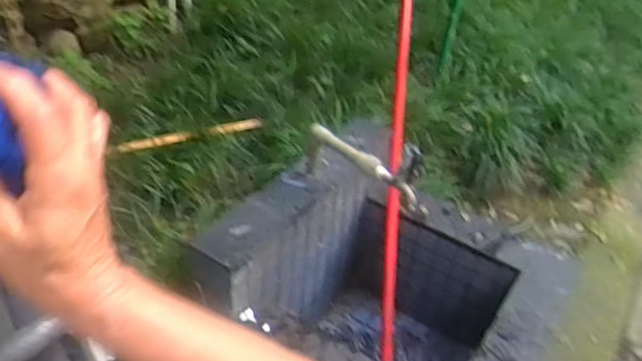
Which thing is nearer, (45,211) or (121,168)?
(45,211)

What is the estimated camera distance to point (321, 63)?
203.9 centimetres

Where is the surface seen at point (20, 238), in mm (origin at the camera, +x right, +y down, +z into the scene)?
(-150, 29, 285)

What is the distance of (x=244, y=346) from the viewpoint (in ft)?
1.09

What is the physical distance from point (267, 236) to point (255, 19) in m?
1.18

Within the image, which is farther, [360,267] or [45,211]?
[360,267]

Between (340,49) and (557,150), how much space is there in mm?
897

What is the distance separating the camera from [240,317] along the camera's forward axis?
3.643 ft

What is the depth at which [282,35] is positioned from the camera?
2.28 metres

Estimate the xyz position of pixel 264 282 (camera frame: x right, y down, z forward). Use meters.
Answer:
(-0.117, 0.210, 1.192)

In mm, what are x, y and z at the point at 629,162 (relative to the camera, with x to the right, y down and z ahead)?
(1264, -73, 2432)

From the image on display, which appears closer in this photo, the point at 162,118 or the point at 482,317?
the point at 482,317

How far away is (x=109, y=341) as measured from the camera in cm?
30.5

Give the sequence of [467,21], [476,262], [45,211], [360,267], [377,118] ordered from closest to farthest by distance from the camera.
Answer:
1. [45,211]
2. [476,262]
3. [360,267]
4. [377,118]
5. [467,21]

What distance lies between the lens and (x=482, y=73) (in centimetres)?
226.2

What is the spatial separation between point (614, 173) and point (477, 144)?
762 millimetres

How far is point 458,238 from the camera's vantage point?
1418 mm

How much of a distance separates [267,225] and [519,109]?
4.387 feet

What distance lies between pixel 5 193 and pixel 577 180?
2201 millimetres

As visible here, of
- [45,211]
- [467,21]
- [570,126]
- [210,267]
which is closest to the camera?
[45,211]

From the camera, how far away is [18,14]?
5.932 feet

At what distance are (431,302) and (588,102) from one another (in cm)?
132.9

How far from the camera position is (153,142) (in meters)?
1.62
